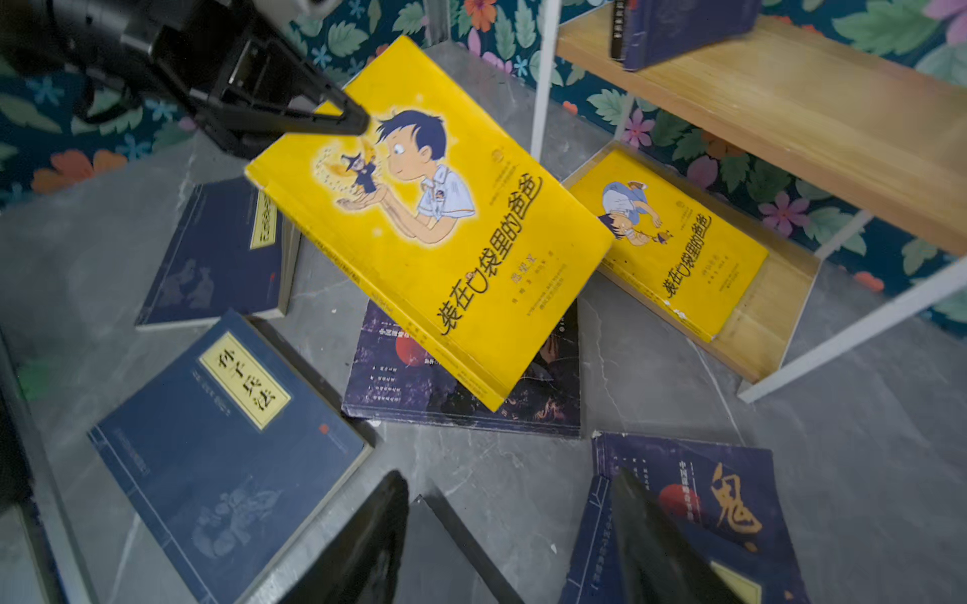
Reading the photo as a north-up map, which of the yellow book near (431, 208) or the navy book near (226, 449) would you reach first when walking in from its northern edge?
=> The yellow book
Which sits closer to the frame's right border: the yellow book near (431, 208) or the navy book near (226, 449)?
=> The yellow book
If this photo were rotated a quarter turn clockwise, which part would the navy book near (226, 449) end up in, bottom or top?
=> Top
